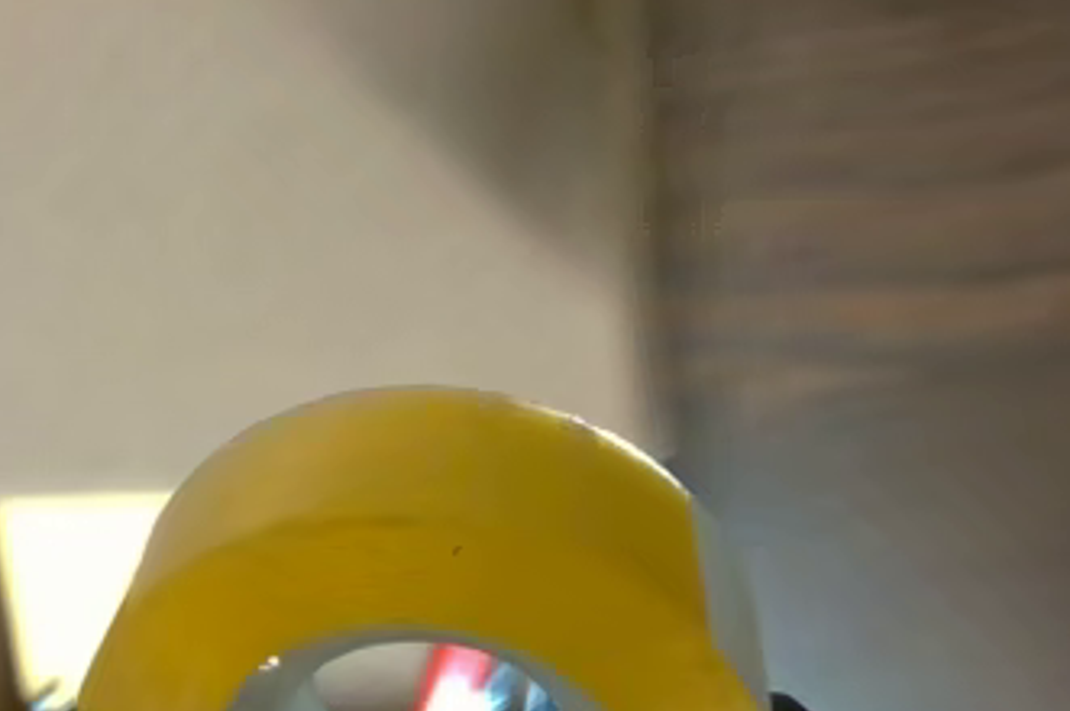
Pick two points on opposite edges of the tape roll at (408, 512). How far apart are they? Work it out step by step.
Physical span: about 4.9 cm
Edges: (85, 686), (761, 686)
Span in the image = 761 - 85 = 676 px
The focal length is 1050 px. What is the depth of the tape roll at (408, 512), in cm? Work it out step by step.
Depth = focal length * physical span / span in the image = 1050 * 4.9 / 676 = 7.6 cm
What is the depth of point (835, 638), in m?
0.275
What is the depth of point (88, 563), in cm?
30.0
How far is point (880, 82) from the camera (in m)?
0.257
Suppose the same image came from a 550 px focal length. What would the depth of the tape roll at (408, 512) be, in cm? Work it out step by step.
Depth = focal length * physical span / span in the image = 550 * 4.9 / 676 = 4.0 cm
